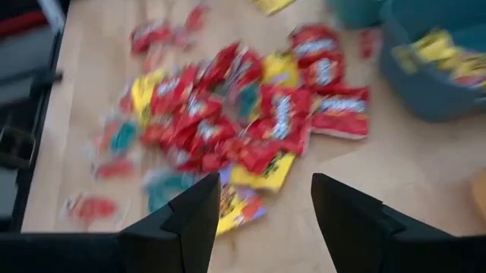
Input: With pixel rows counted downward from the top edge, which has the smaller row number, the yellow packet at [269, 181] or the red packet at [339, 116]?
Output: the red packet
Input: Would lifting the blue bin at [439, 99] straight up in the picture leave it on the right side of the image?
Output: yes
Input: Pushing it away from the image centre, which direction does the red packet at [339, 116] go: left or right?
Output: right
